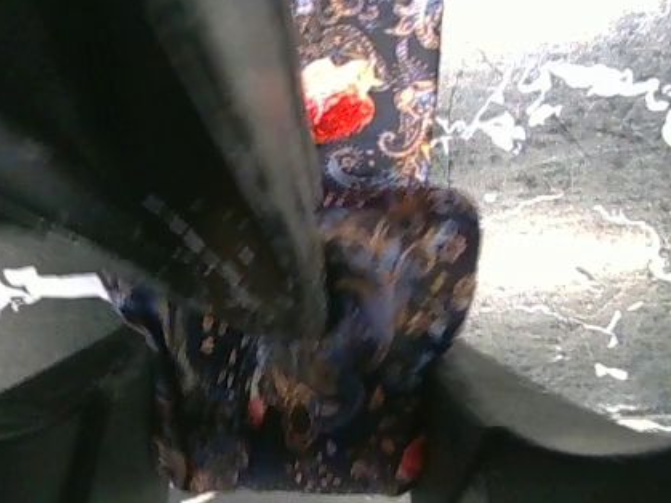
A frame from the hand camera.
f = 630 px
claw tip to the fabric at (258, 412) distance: 4.6 centimetres
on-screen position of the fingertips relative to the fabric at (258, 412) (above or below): above
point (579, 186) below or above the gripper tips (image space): above
